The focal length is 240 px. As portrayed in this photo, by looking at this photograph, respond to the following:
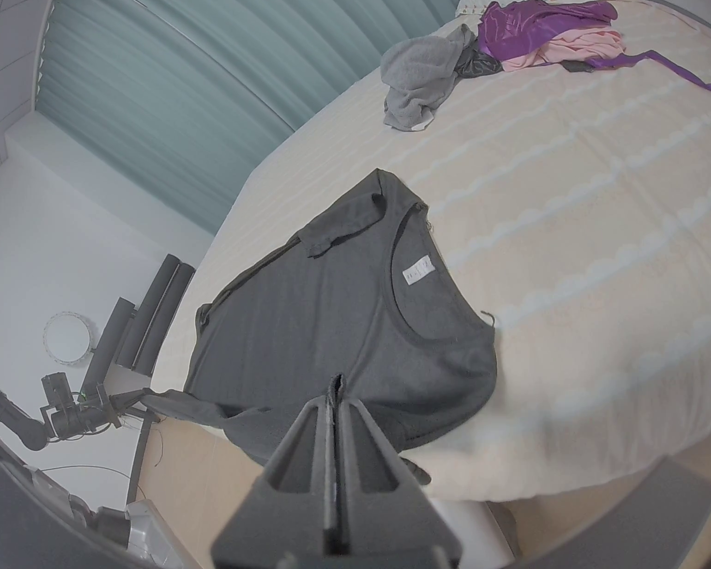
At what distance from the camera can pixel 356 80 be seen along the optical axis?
1212 millimetres

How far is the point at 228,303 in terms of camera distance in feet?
1.72

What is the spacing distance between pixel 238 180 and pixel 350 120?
1631mm

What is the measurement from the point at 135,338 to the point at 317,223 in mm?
2264

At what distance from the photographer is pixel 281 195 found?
675mm

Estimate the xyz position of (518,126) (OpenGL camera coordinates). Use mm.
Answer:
(217, 200, -243)

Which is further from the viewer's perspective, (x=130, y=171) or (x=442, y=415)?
(x=130, y=171)

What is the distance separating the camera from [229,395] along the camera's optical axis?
1.111 ft

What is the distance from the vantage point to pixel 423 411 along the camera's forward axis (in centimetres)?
17.0

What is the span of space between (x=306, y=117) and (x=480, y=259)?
1706 mm

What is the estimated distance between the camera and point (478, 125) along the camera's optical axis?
11.42 inches

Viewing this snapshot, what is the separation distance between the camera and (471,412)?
5.98 inches

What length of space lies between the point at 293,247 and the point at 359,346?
0.27 meters

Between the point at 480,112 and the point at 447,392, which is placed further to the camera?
the point at 480,112

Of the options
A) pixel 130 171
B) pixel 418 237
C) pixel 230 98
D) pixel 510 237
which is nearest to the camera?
pixel 510 237

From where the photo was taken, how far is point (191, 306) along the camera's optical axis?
0.76 meters

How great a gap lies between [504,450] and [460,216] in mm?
217

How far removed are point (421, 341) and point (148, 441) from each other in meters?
2.86

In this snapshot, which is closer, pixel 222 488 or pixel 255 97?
pixel 222 488

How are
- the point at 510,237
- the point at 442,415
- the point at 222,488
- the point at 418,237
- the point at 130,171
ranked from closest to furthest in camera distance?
the point at 442,415, the point at 510,237, the point at 418,237, the point at 222,488, the point at 130,171

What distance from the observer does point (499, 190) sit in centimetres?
22.7

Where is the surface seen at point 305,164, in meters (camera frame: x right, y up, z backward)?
(-0.152, 0.378, -0.691)

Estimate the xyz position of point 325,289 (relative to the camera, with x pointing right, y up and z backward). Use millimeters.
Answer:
(-40, -7, -321)
